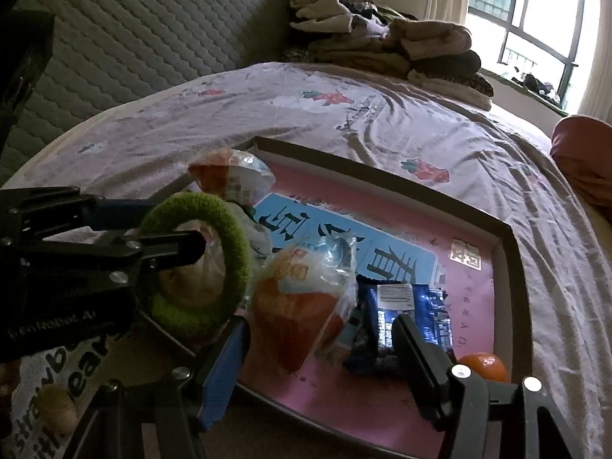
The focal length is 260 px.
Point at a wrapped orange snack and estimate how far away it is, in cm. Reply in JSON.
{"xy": [300, 320], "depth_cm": 10.8}
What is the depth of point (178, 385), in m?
0.06
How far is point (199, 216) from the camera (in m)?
0.13
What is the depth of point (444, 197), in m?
0.24
